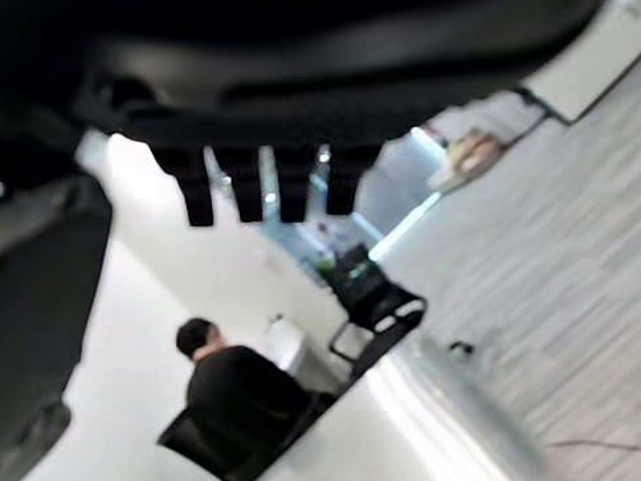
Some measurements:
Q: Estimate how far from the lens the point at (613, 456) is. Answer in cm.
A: Its depth is about 110.5cm.
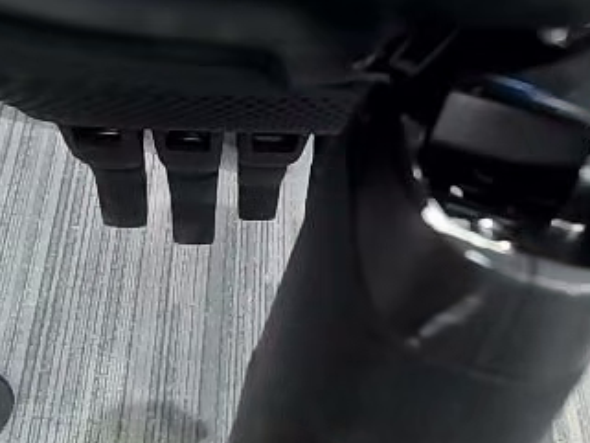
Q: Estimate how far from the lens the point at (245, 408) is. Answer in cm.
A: Its depth is about 9.0cm.
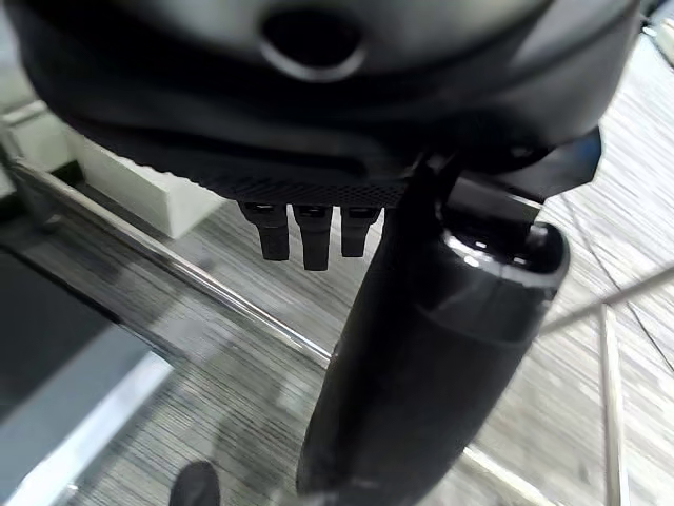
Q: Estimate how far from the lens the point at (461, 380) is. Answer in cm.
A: Its depth is about 5.6cm.
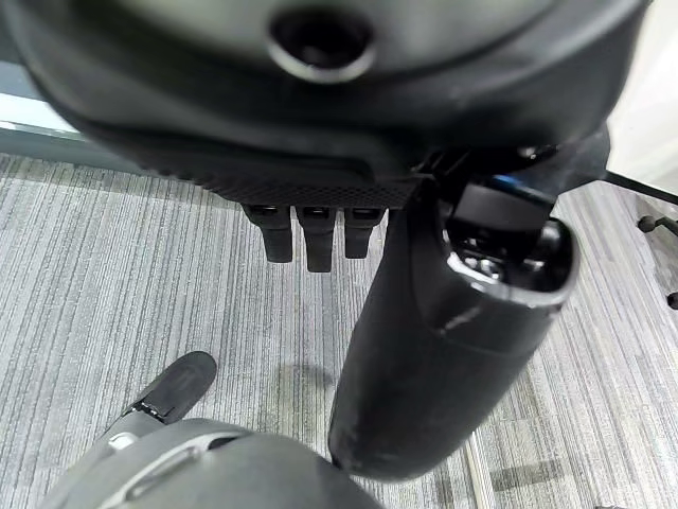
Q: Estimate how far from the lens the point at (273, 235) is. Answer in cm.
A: Its depth is about 13.9cm.
